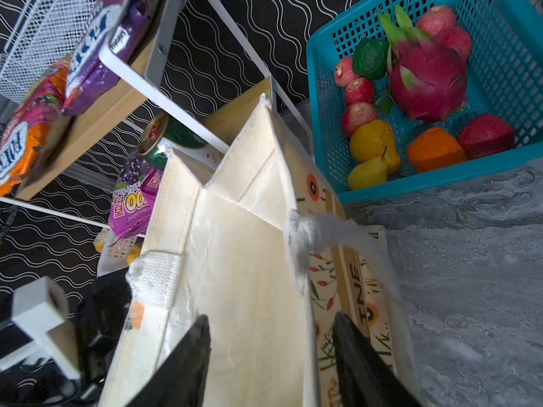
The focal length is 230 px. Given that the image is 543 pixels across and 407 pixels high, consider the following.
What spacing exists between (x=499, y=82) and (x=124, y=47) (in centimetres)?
42.9

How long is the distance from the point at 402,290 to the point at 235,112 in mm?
364

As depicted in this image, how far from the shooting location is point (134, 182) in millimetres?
350

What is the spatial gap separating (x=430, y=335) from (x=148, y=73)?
0.390 m

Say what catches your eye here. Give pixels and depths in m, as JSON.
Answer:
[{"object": "wall", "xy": [256, 24], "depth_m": 0.435}]

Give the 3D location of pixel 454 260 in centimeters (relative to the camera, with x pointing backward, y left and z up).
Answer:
(-29.2, -23.4, -6.9)

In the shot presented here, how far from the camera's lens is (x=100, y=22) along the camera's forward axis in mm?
181

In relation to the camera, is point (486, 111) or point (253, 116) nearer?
point (253, 116)

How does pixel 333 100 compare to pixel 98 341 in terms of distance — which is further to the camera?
pixel 333 100

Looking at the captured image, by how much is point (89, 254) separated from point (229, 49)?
787mm

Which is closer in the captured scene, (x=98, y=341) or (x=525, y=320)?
(x=98, y=341)

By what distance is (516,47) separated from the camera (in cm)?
25.8

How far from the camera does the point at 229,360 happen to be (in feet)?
0.694

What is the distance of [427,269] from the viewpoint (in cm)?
30.5

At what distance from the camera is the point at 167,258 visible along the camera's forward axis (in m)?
0.185

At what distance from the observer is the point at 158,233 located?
0.627ft

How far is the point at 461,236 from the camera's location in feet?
0.970

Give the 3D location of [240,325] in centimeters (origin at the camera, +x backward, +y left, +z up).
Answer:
(-22.5, 3.1, -11.1)
